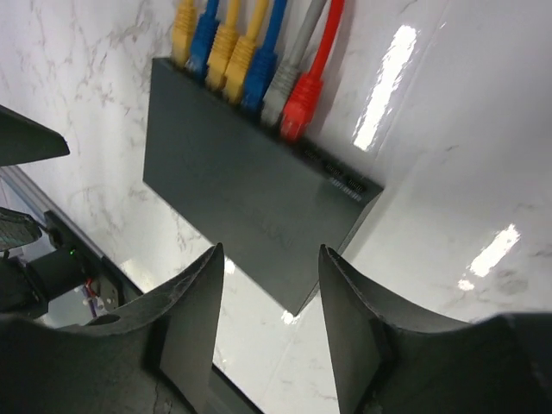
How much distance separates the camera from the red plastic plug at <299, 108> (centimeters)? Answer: Close to 16.6cm.
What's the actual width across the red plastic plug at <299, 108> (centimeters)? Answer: That'd be about 1.4cm.
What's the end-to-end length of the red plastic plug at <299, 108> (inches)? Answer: It's 1.3in long.
